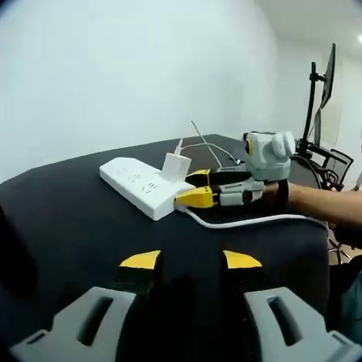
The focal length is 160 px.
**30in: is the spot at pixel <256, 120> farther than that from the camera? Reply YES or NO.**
YES.

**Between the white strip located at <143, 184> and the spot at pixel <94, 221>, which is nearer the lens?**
The spot at pixel <94, 221>.

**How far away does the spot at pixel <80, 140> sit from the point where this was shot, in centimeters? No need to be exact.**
46cm.

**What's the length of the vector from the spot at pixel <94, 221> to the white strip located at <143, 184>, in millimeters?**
104mm.

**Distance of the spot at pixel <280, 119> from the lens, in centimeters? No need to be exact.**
197cm.

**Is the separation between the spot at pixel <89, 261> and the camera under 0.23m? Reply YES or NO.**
YES.

